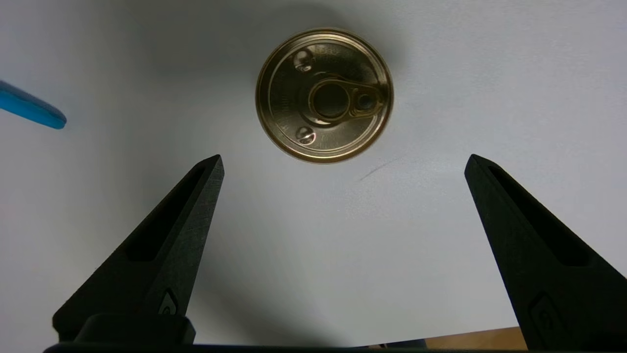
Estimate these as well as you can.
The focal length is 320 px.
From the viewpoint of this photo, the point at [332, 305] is 28 centimetres away.
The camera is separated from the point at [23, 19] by 17 centimetres.
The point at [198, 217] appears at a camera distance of 10 centimetres.
